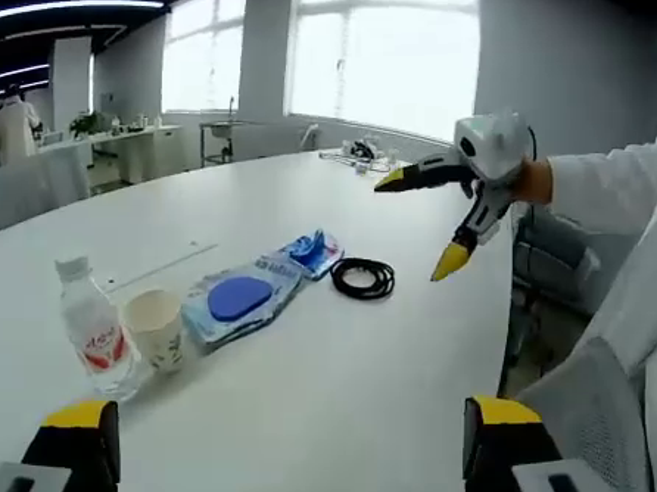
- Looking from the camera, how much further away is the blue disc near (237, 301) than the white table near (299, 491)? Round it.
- About 22 cm.
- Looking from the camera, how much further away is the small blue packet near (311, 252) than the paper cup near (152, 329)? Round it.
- About 31 cm.
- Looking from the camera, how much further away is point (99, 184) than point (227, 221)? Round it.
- About 280 cm.
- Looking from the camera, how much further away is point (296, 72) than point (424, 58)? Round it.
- About 62 cm.
